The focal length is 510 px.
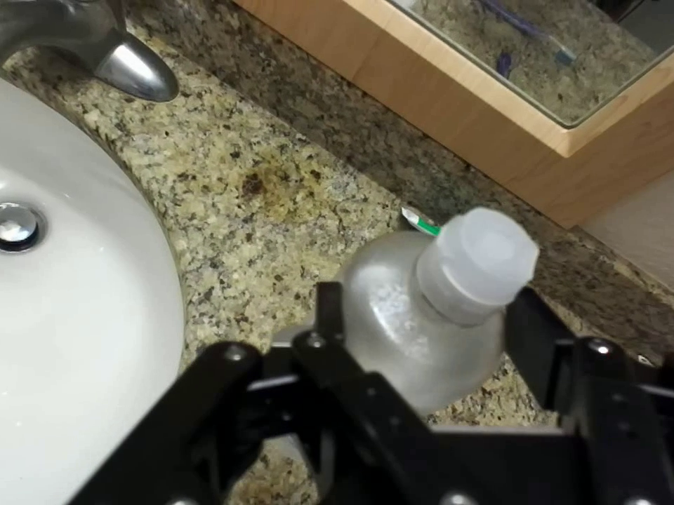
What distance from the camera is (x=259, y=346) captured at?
386 millimetres

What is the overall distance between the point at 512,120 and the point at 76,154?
0.368 meters

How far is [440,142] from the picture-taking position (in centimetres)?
44.1

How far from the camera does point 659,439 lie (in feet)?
0.283

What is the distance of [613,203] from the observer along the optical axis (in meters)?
0.418

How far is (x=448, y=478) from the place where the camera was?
0.241 ft

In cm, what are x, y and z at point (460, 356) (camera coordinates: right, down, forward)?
(3.7, 3.1, 15.4)

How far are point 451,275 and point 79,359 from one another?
1.355ft

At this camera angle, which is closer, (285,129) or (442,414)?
(442,414)

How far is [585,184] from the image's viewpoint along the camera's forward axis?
413 mm

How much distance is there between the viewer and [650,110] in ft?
1.140

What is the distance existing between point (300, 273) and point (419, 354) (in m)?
0.283

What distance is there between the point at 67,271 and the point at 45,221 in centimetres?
6.4

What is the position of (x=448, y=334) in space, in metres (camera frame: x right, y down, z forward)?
(0.033, 0.024, 0.152)

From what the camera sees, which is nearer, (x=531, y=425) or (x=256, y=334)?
(x=256, y=334)

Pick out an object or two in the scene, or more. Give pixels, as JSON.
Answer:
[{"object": "clear bottle", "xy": [418, 330]}]

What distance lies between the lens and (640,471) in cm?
7.6
